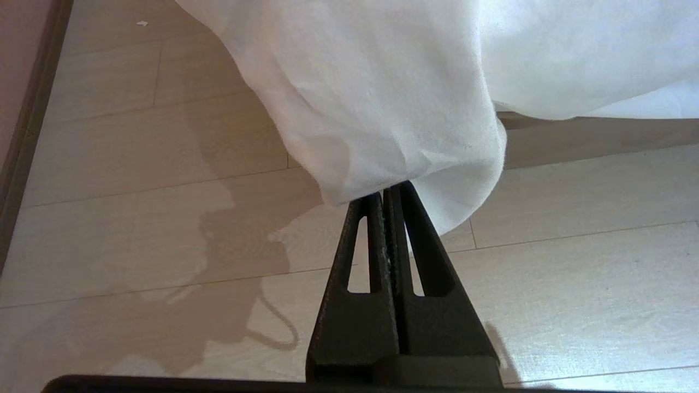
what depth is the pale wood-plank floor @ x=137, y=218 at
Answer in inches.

26.9 inches.

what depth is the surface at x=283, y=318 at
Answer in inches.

23.3 inches.

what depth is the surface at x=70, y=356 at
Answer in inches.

24.1 inches.

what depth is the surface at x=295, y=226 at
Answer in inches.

25.3 inches.

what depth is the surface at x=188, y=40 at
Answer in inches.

32.3 inches.

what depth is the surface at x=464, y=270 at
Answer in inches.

22.9 inches.

